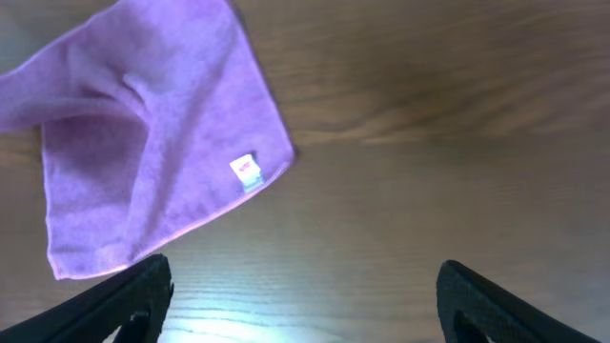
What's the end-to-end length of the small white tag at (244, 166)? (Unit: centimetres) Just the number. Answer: 3.4
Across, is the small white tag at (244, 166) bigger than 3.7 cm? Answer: nope
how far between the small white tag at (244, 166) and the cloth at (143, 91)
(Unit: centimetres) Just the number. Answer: 13.2
